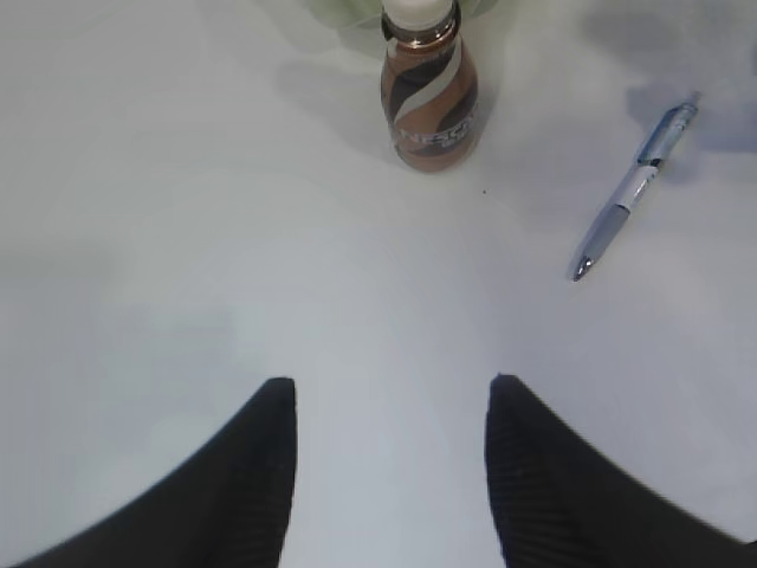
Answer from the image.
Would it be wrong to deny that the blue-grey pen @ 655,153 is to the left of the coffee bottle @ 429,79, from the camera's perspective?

No

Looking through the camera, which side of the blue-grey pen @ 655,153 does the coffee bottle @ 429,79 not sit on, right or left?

Right

